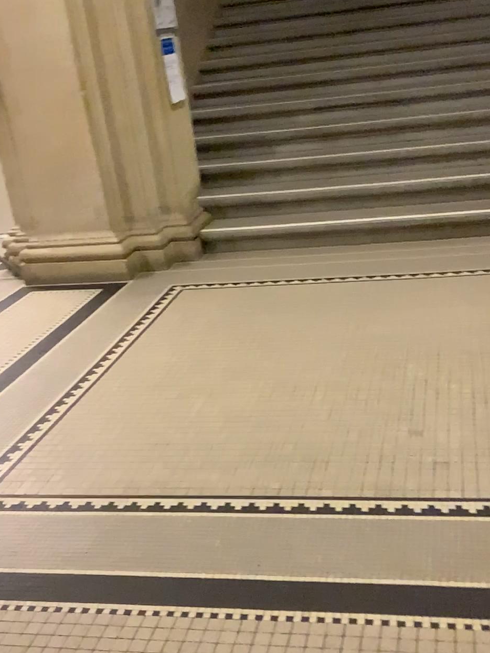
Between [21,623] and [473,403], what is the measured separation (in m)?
1.74

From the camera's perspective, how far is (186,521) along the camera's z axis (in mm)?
2553

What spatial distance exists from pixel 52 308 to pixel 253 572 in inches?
115

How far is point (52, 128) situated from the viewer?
5099mm

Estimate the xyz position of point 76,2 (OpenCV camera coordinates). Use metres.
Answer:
(-0.96, -1.85, 4.92)

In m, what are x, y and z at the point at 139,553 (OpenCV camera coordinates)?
(-0.31, 0.66, 2.43)

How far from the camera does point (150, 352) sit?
3.99 metres

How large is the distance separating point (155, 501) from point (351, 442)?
71 cm

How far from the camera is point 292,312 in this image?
14.0 feet

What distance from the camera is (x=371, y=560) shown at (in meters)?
2.25

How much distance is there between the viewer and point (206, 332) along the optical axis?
414 cm

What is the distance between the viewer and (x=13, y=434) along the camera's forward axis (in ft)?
10.8

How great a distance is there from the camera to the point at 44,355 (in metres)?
4.12

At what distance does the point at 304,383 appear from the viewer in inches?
135

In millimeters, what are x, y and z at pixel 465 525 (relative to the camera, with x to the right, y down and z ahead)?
(633, 570, 2347)
